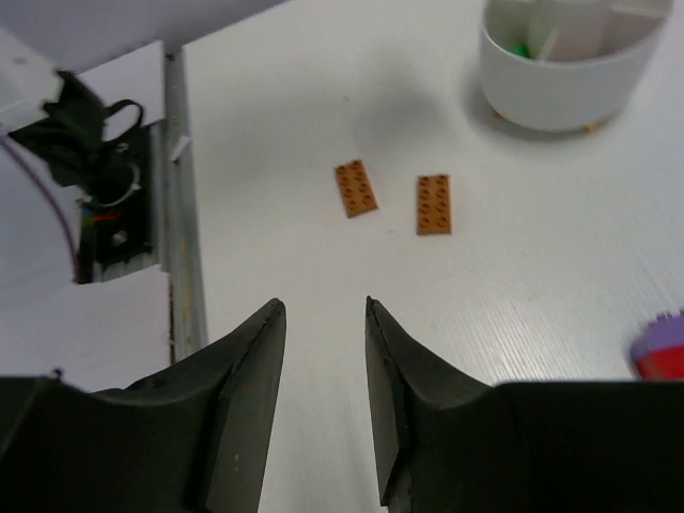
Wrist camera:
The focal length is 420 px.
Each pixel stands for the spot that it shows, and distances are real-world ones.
The direct distance between the spot at pixel column 1, row 271 and the spot at pixel column 304, row 137 works out to 42.5 cm.
From the look of it, the spot at pixel column 378, row 86 is 50.5 cm from the camera.
Comparing the spot at pixel column 444, row 59 with the spot at pixel column 651, row 47, the object at greater depth is the spot at pixel column 444, row 59.
Of the spot at pixel column 232, row 269 and the spot at pixel column 1, row 271, the more distant from the viewpoint is the spot at pixel column 1, row 271.
From the look of it, the spot at pixel column 21, row 212 is 57.3 cm from the camera.
The camera sees the spot at pixel column 304, row 137 at a depth of 49.9 cm.
The estimated distance from the spot at pixel column 651, row 47 to the spot at pixel column 378, row 86 is 27.1 cm.
